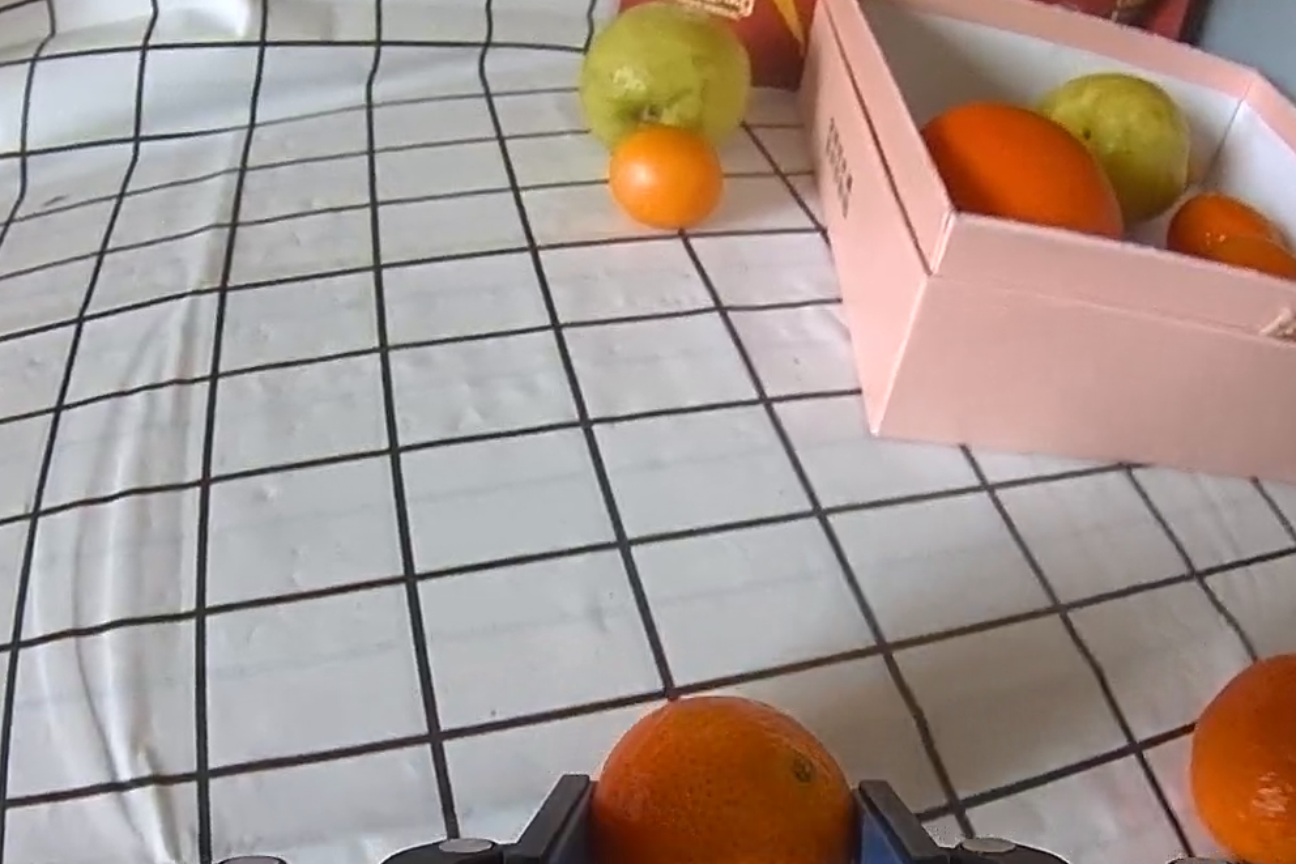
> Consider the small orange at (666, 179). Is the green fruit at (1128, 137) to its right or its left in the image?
right
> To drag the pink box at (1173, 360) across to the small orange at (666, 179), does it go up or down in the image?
up
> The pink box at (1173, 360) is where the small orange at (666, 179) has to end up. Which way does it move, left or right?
right
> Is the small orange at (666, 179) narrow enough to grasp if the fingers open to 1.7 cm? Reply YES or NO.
NO
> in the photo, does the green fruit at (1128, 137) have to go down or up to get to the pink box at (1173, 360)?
down
